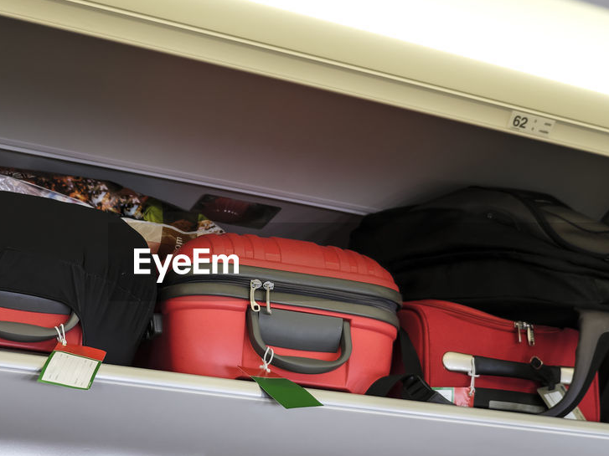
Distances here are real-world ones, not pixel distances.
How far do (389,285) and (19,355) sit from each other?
0.71 m

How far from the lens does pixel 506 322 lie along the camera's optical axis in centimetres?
177

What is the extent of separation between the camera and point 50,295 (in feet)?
4.48

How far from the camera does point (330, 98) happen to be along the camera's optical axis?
1.68m

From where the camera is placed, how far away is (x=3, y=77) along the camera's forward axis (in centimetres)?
153

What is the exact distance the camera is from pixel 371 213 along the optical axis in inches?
76.5

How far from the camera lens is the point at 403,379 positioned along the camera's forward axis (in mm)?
1611

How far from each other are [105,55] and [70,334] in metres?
0.51

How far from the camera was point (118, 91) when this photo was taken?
1.58 m

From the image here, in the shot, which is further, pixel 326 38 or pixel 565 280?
pixel 565 280

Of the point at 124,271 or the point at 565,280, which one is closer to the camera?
the point at 124,271

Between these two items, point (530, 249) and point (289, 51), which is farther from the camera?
point (530, 249)

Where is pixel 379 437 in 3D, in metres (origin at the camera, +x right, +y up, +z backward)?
(0.14, -0.38, -1.55)

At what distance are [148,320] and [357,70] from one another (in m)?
0.56

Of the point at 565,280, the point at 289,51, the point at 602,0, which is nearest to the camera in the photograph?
the point at 602,0

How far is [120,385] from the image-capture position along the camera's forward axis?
4.34ft

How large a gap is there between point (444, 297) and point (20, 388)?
869mm

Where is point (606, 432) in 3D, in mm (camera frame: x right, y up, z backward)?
(581, -395, -1648)

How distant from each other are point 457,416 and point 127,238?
0.67 meters

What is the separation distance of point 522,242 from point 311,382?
1.75 ft

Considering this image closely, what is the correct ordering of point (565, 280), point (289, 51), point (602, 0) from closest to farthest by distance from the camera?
point (602, 0)
point (289, 51)
point (565, 280)

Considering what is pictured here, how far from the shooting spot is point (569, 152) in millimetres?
1923

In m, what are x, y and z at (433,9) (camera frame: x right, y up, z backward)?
(0.24, 0.40, -1.59)
